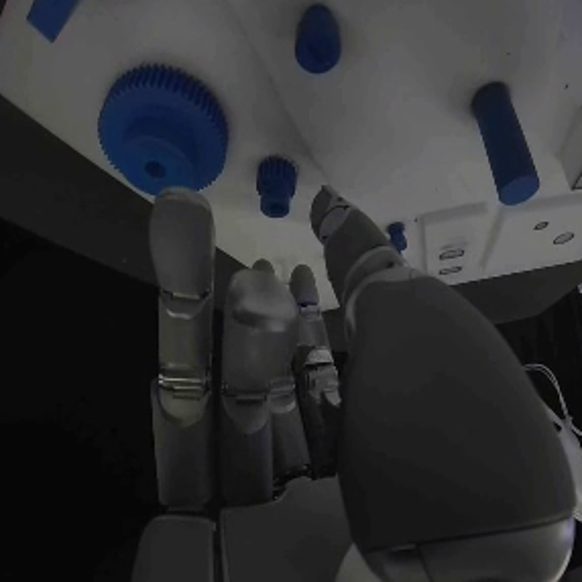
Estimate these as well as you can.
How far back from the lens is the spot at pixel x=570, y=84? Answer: Along the camera's viewing axis, the spot at pixel x=570, y=84 is 6.9cm out.
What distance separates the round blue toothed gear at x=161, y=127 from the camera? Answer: Relative to the camera, the round blue toothed gear at x=161, y=127 sits at a depth of 10.2cm.
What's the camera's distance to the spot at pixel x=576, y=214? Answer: The scene depth at the spot at pixel x=576, y=214 is 13.8cm.
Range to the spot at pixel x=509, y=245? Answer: The range from the camera to the spot at pixel x=509, y=245 is 19.6cm.
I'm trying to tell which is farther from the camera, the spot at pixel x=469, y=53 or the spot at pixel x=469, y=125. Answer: Between the spot at pixel x=469, y=125 and the spot at pixel x=469, y=53, the one that lies farther from the camera is the spot at pixel x=469, y=125.
